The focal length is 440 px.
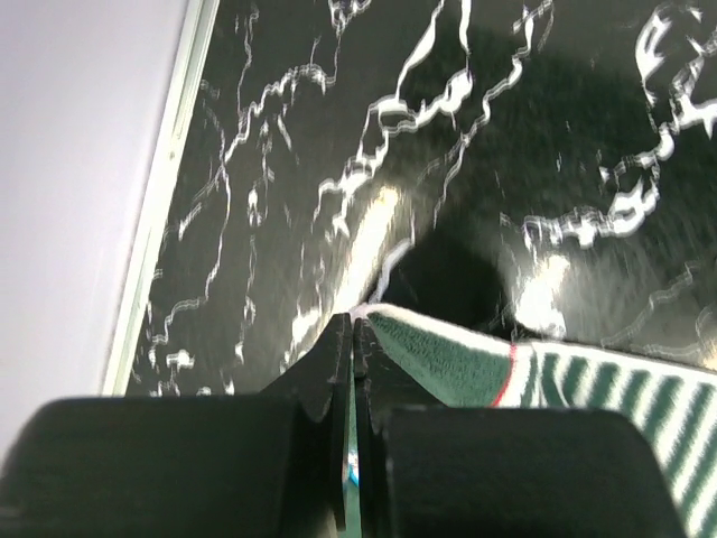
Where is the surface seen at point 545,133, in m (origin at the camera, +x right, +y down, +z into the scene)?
(0.093, -0.070, 0.218)

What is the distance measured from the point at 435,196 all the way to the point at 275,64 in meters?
0.116

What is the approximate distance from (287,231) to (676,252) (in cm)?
20.9

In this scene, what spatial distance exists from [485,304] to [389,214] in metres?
0.075

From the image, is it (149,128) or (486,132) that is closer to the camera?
(486,132)

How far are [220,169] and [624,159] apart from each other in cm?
22.2

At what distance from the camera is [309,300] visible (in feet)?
0.899

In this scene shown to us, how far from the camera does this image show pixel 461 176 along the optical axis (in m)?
0.233

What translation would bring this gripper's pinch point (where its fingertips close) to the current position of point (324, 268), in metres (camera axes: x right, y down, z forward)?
(-0.020, -0.022, 0.117)

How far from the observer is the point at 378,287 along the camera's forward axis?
0.855 feet

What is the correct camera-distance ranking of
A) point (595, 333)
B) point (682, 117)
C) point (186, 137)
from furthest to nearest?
point (186, 137)
point (595, 333)
point (682, 117)

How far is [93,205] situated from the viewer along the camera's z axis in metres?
0.277

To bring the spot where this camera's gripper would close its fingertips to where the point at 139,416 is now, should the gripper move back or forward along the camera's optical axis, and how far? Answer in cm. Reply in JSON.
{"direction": "back", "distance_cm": 11.6}

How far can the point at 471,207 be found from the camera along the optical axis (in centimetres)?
23.6

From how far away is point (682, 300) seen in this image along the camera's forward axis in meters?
0.222

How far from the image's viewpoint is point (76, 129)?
0.797 feet

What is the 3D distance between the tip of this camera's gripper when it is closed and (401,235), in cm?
11.1

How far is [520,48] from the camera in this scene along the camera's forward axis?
21.1cm

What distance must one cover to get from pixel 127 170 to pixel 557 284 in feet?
0.887

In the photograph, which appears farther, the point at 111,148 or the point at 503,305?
the point at 111,148

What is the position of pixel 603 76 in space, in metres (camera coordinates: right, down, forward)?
(0.116, -0.094, 0.206)

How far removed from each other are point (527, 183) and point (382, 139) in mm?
80

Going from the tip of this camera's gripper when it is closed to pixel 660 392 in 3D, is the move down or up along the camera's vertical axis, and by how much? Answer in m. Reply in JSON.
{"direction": "down", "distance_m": 0.045}

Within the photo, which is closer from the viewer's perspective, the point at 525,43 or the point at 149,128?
the point at 525,43

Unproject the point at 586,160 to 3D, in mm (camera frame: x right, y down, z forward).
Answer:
(113, -56, 217)

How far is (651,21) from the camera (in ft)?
0.643

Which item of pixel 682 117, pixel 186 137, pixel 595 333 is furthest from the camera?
pixel 186 137
